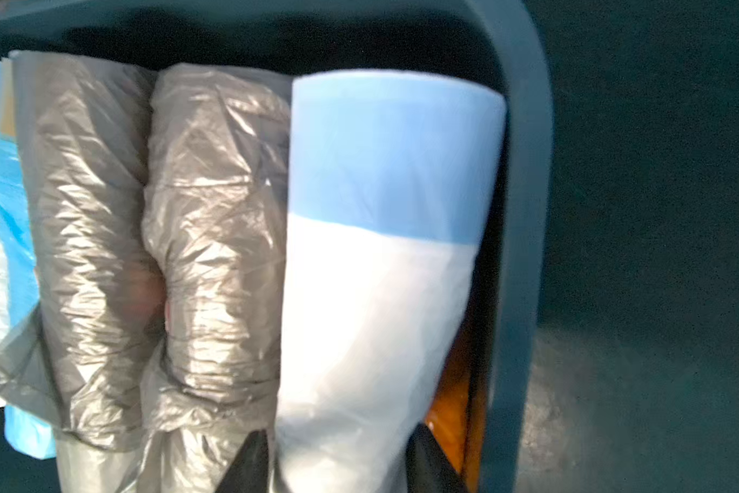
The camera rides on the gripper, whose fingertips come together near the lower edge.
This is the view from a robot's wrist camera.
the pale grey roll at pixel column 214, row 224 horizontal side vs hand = left
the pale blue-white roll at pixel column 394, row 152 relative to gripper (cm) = 1.0 right, 7.2 up, 1.1 forward
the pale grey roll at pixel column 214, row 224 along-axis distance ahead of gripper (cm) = 2.8
